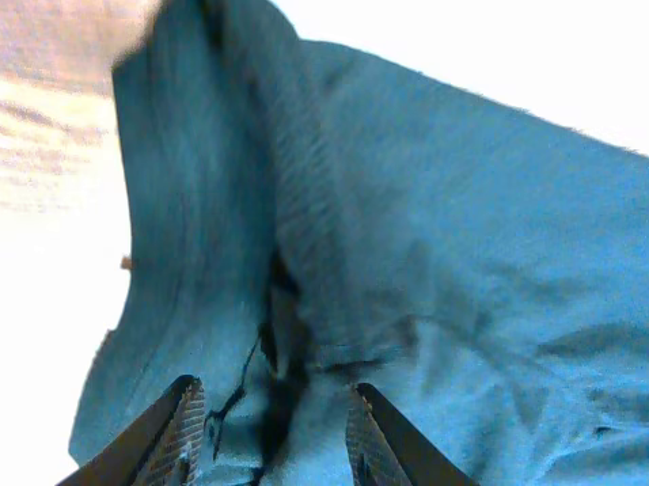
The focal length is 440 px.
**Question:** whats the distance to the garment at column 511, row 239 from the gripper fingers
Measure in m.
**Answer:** It measures 0.142 metres.

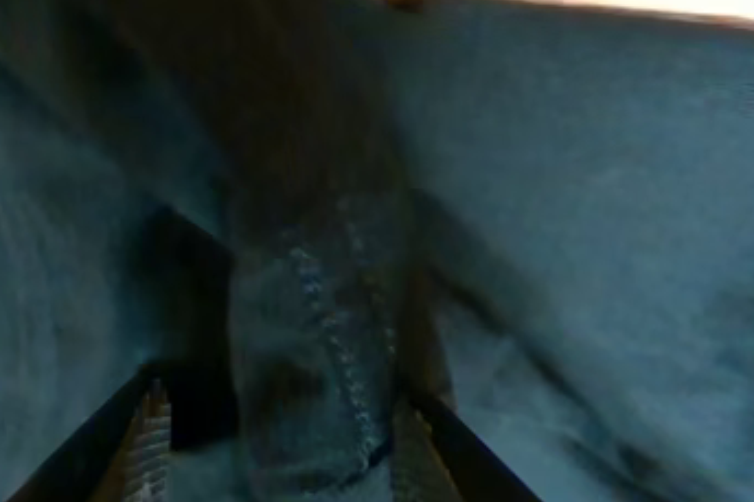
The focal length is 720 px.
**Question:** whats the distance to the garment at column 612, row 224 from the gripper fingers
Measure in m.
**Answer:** It measures 0.076 metres.

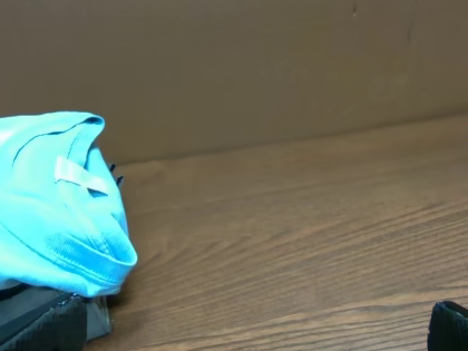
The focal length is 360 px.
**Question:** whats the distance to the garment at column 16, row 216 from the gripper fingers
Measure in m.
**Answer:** It measures 0.238 metres.

